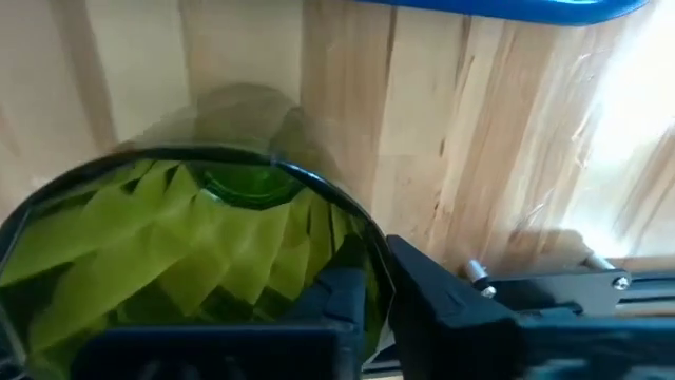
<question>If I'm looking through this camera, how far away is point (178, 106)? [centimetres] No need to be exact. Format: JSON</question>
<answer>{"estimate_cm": 16}</answer>
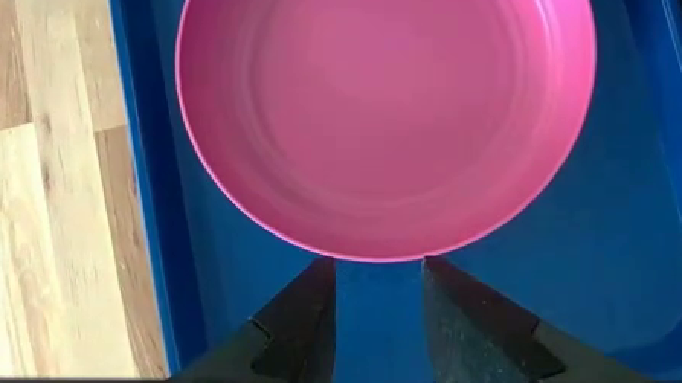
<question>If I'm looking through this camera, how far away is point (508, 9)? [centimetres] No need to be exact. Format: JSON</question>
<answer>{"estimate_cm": 33}</answer>
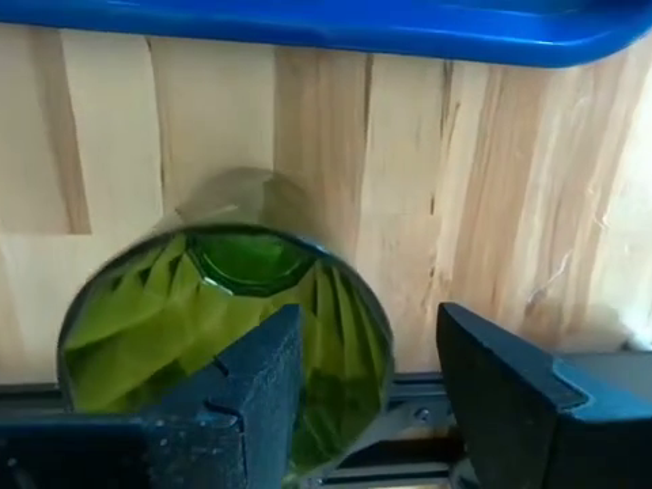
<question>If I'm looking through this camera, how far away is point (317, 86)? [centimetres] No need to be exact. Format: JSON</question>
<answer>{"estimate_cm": 20}</answer>
